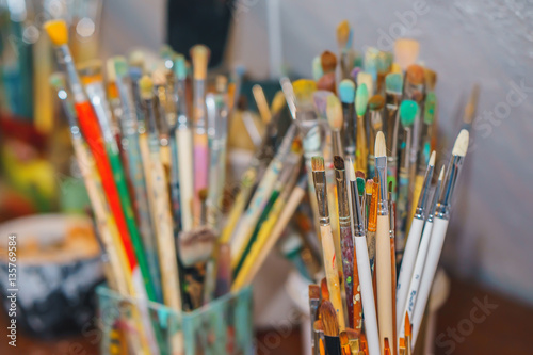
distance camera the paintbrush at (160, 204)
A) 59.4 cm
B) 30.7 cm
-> A) 59.4 cm
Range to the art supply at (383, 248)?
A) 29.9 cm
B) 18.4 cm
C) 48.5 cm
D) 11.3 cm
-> C) 48.5 cm
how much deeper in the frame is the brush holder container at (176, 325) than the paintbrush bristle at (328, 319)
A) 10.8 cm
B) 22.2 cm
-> A) 10.8 cm
